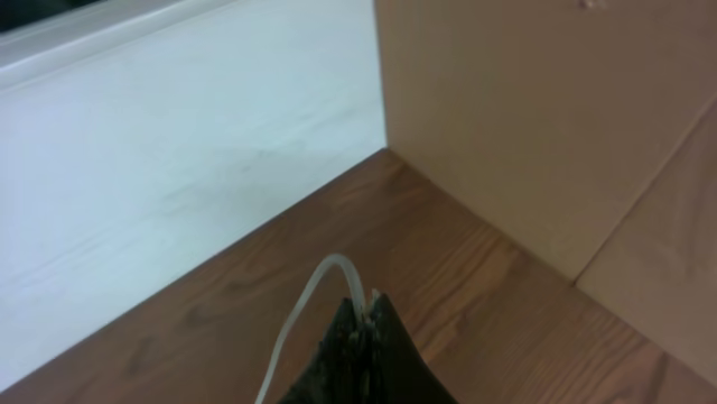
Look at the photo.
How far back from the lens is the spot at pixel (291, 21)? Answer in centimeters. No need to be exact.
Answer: 48
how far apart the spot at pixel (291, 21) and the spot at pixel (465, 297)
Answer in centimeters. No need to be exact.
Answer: 46
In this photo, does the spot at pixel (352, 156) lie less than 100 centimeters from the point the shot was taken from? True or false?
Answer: True.
